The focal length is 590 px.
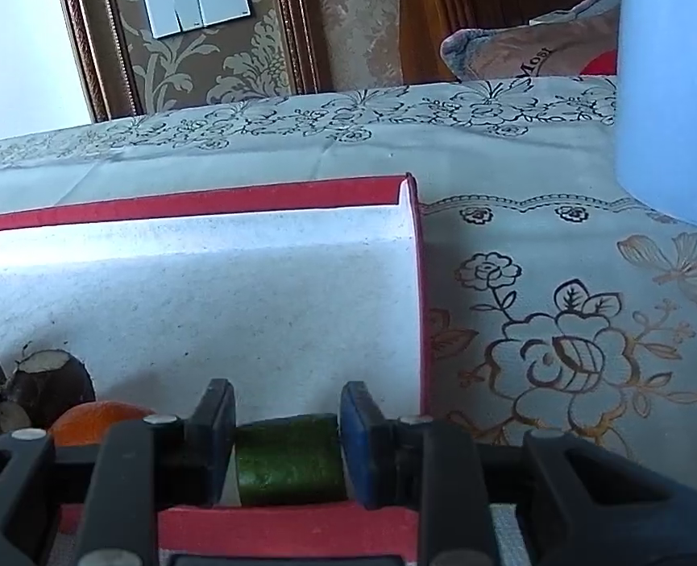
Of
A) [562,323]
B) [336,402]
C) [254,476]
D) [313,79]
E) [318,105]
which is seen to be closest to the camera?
[254,476]

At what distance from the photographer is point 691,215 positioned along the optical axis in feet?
0.945

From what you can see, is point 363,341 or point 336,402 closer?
point 336,402

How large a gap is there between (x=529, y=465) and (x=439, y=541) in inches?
1.03

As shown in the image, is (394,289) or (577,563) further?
(394,289)

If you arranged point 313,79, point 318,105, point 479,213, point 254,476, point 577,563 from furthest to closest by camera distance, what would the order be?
point 313,79 > point 318,105 > point 479,213 > point 254,476 > point 577,563

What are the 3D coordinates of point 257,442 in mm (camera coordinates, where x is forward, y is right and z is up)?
(142, -22, -39)

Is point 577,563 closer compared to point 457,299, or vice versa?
point 577,563

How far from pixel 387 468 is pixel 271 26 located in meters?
1.007

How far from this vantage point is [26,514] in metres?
0.066

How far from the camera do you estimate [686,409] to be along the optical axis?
186mm

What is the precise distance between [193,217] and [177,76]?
2.326 ft

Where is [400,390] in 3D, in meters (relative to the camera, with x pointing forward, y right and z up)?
(0.215, 0.019, -0.039)

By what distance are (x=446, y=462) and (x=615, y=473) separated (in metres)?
0.025

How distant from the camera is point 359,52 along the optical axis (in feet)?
3.765

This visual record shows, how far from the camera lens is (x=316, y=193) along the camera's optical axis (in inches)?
11.77

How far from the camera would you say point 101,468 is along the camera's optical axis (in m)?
0.075

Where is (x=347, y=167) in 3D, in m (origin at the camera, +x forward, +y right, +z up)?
(0.401, 0.000, 0.078)

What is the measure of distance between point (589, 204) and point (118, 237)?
0.265 metres

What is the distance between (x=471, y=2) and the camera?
1082 millimetres

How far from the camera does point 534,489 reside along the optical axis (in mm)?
81

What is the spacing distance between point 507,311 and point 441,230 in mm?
77

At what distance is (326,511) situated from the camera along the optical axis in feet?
0.423
